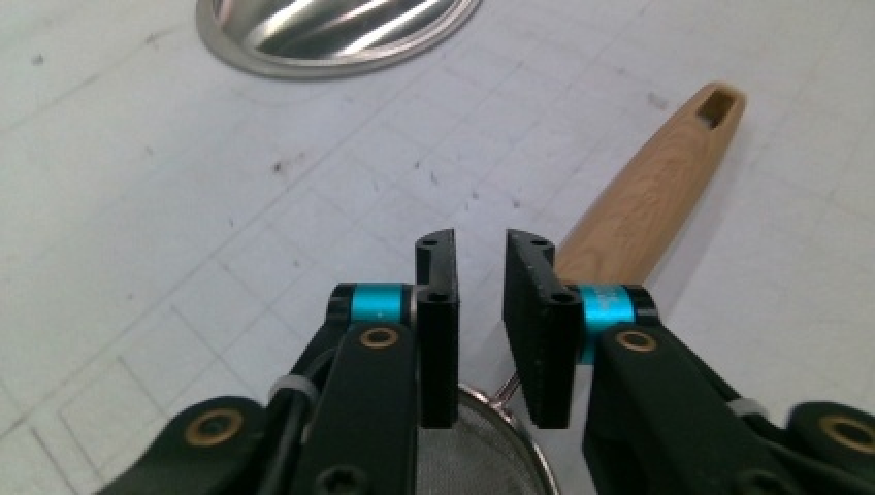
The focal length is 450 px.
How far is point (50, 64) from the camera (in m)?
0.212
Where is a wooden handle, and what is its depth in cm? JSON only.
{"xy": [616, 244], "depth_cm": 11.6}
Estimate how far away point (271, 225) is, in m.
0.154
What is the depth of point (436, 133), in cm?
17.2
